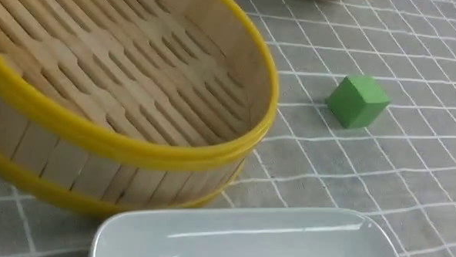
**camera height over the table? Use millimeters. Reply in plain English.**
It's 328mm up.

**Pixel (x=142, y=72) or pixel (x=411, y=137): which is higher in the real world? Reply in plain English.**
Pixel (x=142, y=72) is higher.

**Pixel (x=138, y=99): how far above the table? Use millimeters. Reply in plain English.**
Its height is 26mm.

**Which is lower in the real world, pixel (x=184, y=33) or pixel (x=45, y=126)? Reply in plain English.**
It's pixel (x=184, y=33).

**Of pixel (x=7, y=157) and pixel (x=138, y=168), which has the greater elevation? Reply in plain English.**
It's pixel (x=138, y=168).

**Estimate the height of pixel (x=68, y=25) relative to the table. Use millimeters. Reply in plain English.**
It's 27mm up.

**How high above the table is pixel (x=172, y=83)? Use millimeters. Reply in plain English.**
It's 27mm up.

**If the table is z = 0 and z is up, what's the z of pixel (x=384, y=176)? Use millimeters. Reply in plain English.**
It's 0mm up.

